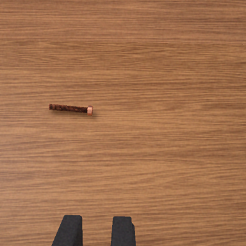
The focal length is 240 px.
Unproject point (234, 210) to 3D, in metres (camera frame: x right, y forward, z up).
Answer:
(0.084, 0.184, -0.066)

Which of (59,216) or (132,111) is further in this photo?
(132,111)

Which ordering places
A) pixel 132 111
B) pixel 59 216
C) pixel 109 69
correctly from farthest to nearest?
1. pixel 109 69
2. pixel 132 111
3. pixel 59 216

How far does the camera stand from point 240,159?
209 mm

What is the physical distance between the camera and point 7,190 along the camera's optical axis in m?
0.175

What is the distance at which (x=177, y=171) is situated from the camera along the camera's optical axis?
197mm

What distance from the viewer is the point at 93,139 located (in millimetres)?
206

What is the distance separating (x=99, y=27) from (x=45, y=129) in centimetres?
16.0

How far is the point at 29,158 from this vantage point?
0.624 ft

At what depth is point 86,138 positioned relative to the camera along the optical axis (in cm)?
20.6

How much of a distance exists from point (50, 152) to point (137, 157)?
72 millimetres

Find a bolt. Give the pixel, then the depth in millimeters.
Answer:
[72, 109], 214 millimeters

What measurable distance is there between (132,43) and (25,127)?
0.159m

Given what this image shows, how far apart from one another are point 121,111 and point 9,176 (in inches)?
4.30

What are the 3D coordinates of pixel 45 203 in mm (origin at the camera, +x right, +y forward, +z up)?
(-56, 172, -58)

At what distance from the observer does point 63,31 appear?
0.943 ft

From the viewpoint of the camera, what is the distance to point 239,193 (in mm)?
192

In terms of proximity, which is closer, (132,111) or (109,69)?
(132,111)
